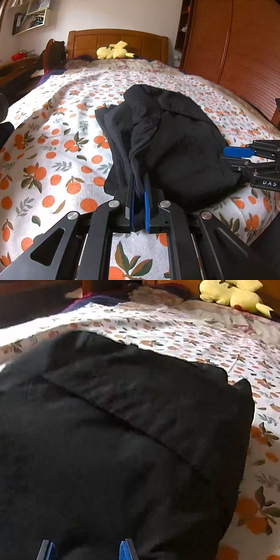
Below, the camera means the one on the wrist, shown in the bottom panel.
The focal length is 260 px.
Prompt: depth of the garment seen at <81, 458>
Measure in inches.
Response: roughly 5.5 inches

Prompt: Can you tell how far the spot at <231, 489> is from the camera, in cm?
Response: roughly 16.1 centimetres

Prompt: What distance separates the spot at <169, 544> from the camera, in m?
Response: roughly 0.117 metres

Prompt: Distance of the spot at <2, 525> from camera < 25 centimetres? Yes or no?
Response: yes

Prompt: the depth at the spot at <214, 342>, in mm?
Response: roughly 767 millimetres

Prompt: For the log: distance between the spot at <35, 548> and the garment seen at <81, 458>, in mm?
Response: roughly 55 millimetres

